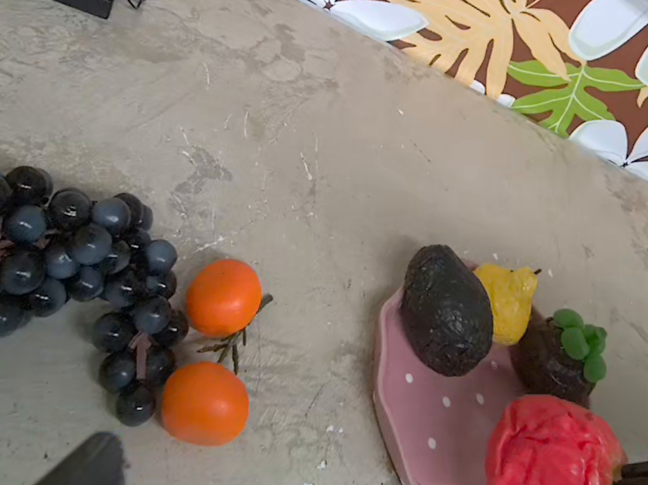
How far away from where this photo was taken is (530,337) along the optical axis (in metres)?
0.42

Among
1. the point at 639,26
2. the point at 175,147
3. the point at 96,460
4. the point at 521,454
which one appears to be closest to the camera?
the point at 96,460

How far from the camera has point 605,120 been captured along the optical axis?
2.368 feet

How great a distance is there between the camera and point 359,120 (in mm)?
517

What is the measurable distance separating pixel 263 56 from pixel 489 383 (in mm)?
319

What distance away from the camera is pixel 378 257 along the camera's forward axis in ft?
1.46

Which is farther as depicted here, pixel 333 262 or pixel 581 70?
pixel 581 70

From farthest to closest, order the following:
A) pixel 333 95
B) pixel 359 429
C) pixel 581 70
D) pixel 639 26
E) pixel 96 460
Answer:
pixel 581 70 > pixel 639 26 > pixel 333 95 > pixel 359 429 > pixel 96 460

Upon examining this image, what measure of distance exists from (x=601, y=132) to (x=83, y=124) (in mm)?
661

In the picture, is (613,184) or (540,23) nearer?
(540,23)

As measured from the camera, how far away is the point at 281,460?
0.34m

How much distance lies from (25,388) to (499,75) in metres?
0.59

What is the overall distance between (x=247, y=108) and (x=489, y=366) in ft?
0.88

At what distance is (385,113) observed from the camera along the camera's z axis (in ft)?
1.78

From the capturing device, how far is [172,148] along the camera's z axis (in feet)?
1.33

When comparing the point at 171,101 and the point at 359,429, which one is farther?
the point at 171,101

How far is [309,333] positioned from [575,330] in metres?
0.19

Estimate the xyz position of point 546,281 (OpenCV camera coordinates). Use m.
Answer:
(0.219, 0.034, 0.532)

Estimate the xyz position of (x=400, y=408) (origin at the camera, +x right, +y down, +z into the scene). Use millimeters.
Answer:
(52, 97, 375)

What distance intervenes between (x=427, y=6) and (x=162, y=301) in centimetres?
45.6

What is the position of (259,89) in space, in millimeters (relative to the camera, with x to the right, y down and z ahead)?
(-52, -124, 474)

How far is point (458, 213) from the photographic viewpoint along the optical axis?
1.706ft

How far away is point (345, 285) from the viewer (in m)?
0.41
